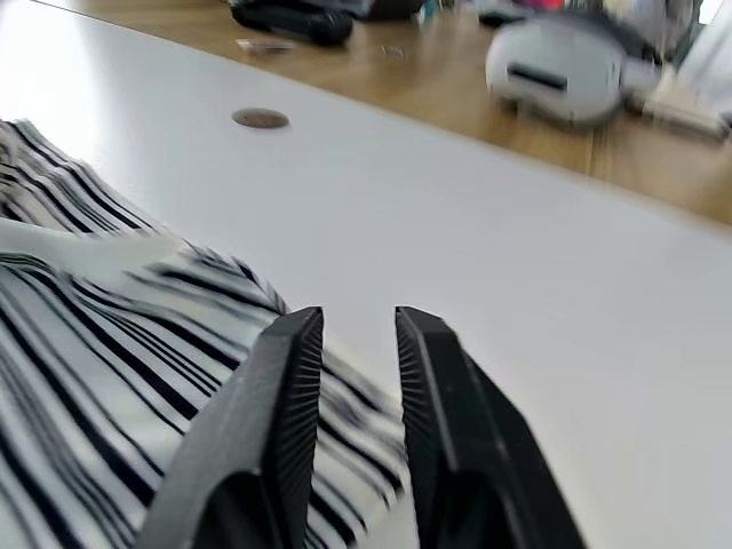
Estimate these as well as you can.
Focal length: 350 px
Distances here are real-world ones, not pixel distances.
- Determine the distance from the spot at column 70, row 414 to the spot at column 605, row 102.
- They're about 54.6cm apart.
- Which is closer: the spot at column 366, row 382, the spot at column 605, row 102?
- The spot at column 366, row 382, I think.
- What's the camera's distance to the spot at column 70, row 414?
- 11.6cm.
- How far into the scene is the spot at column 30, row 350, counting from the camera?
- Depth: 13.0cm.
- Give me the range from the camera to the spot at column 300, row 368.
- Maybe 7.1cm.
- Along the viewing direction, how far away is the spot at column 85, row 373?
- Maybe 12.8cm.
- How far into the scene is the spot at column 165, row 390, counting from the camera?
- Approximately 12.8cm.
